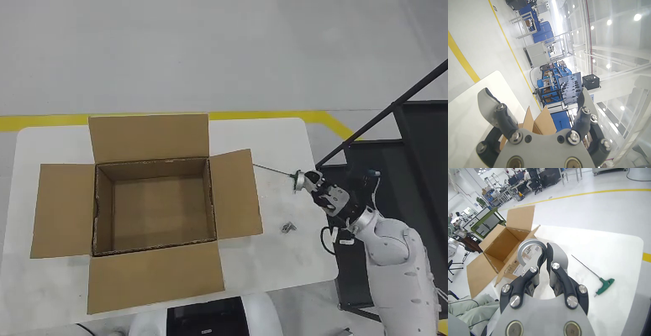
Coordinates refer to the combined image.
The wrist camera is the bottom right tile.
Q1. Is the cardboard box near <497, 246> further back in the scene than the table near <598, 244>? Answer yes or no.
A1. yes

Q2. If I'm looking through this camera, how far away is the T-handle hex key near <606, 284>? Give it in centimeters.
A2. 24.5 centimeters

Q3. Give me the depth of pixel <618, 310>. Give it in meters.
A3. 0.203 meters

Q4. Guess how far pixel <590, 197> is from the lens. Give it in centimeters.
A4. 171.6 centimeters

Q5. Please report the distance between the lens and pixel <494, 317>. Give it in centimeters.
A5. 63.0 centimeters

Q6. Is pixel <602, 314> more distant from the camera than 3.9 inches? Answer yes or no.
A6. yes

